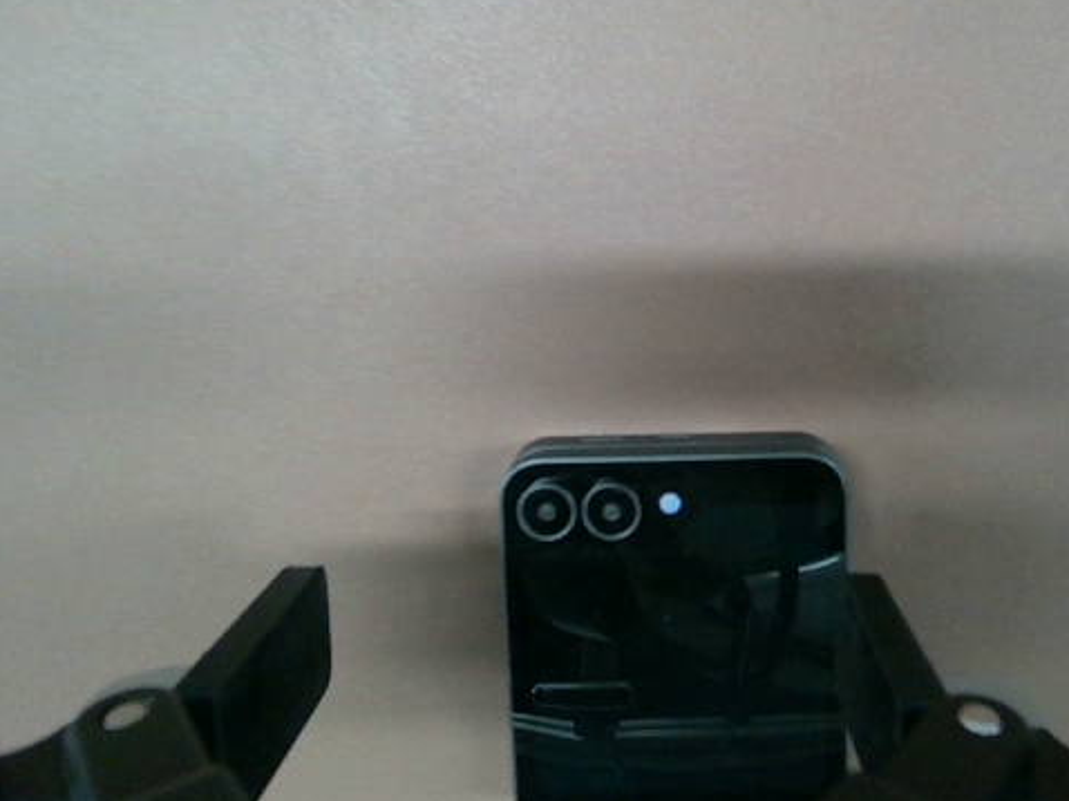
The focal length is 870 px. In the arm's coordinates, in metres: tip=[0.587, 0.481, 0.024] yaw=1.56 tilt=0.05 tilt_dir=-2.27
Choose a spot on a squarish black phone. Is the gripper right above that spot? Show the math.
Squarish black phone: at (674, 564)
Where the gripper would land: (596, 567)
Offset right in the picture ≈ 0.016 m
Offset up in the picture ≈ 0.000 m
Picture right, in the arm's axes = (cos(yaw), sin(yaw)) = (cos(1.56), sin(1.56)) = (0.011, 1.000)
Picture up, in the arm's axes = (-sin(yaw), cos(yaw)) = (-1.000, 0.011)
Move = offset right · picture right + offset up · picture up = 0.016 · (0.011, 1.000) + 0.000 · (-1.000, 0.011) = (0.000, 0.016) m
New position = tip + move = (0.587, 0.481) + (0.000, 0.016) = (0.587, 0.497) m
Distance to move = √(0.000² + 0.016²) = 0.016 m
Lined up (within 0.02 m)? 0.016 < 0.02, so yes
